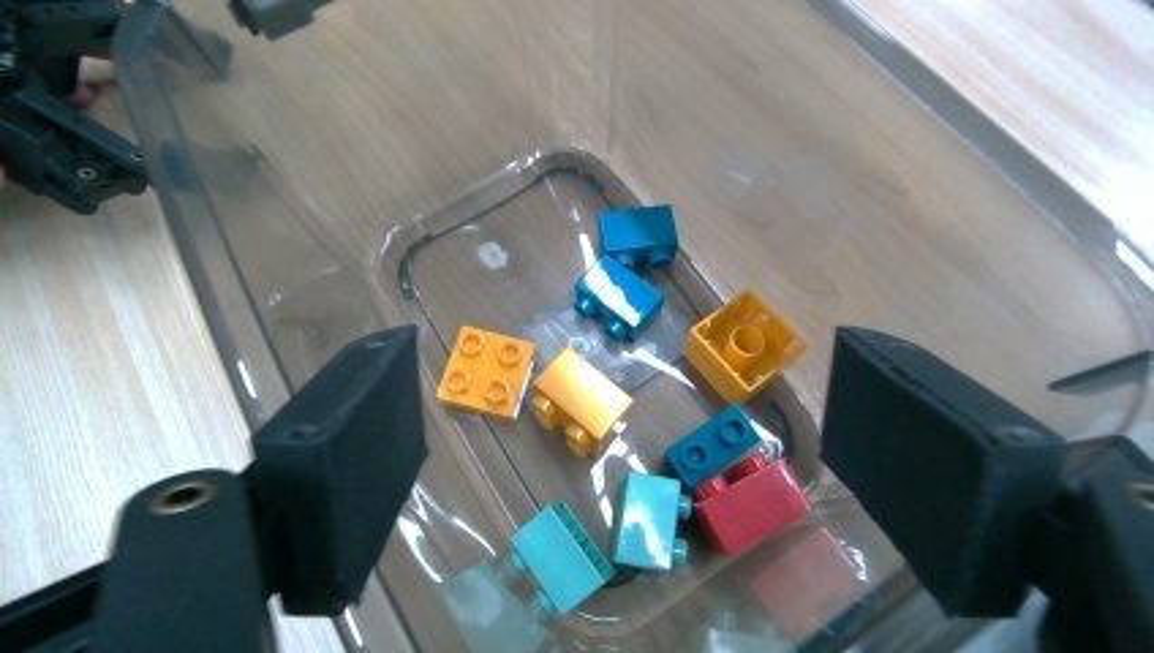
Q: Width of the dark blue brick at (714, 447) greater than 4cm? Answer yes or no.
A: no
Q: Estimate the distance from the camera to the yellow-orange brick at (744, 341). Answer in centimeters. Just the number.
A: 23.1
Q: Compute the norm of the vector from the flat orange four-stud brick at (485, 371) to the red brick at (752, 499). Answer in centimeters. Just the number.
A: 10.8
Q: Quick question, how long is the dark blue brick at (714, 447)? Answer in centimeters. Just the number.
A: 3.0
Q: Which of the flat orange four-stud brick at (485, 371) and the red brick at (752, 499) is at the greater distance from the camera?
A: flat orange four-stud brick
Q: Quick check: how far is the dark blue brick at (714, 447) from the yellow-orange brick at (744, 341)? Answer in centimeters. Just the number.
A: 4.7
Q: In this picture, how far from the camera is the dark blue brick at (714, 447)? Answer in centimeters. Just the number.
A: 20.7
